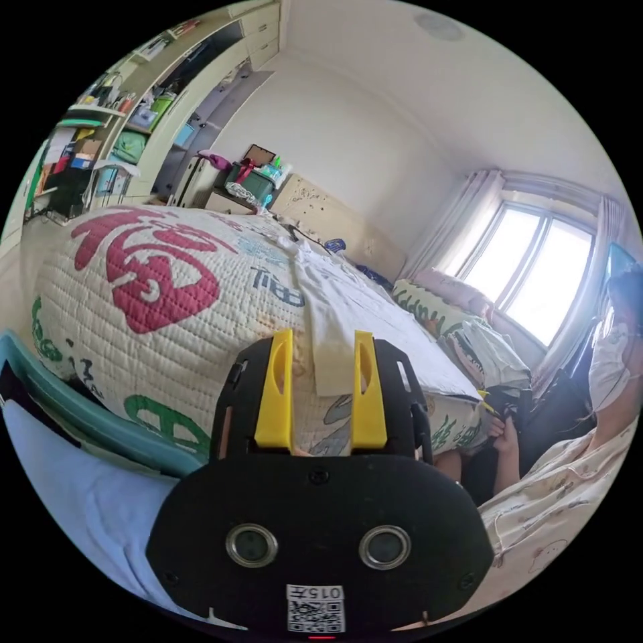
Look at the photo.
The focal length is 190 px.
more distant: pixel column 341, row 332 or pixel column 458, row 309	Pixel column 458, row 309.
viewer distance to pixel column 226, row 358	0.2 m.
line length pixel column 391, row 166 to pixel column 341, row 332	3.5 m.
distance from camera to pixel column 442, row 183	2.5 m.
